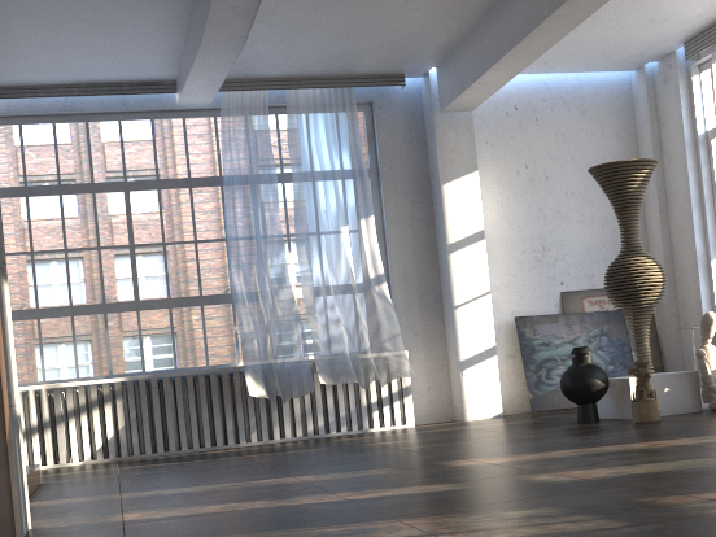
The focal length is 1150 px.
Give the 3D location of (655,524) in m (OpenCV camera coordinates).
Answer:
(1.03, 0.88, 3.87)

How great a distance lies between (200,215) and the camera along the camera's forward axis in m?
12.8

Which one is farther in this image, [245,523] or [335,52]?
[335,52]

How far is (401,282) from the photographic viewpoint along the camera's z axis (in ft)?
43.3

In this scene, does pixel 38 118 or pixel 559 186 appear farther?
pixel 559 186

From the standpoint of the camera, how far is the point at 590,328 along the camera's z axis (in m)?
13.5

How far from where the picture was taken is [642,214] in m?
13.9

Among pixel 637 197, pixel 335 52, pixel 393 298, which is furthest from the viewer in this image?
pixel 393 298

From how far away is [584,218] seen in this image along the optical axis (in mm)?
13760

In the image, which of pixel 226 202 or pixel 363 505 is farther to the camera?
pixel 226 202

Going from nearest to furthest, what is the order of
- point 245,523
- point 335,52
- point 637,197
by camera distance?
point 245,523 < point 637,197 < point 335,52

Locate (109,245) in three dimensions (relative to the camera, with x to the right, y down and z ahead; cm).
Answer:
(-266, -23, 1255)

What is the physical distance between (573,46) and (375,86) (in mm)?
2234

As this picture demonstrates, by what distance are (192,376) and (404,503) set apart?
755cm

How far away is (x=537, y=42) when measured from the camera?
413 inches

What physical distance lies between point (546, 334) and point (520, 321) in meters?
0.35

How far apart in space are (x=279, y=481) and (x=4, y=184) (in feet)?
21.1

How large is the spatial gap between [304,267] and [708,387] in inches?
186

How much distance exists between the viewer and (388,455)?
8.58 meters

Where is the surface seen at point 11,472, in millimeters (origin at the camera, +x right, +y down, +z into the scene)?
(-1607, 950, 5364)

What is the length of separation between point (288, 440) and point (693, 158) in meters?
5.59

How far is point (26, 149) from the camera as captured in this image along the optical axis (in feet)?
41.0

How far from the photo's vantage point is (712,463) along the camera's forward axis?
564 centimetres
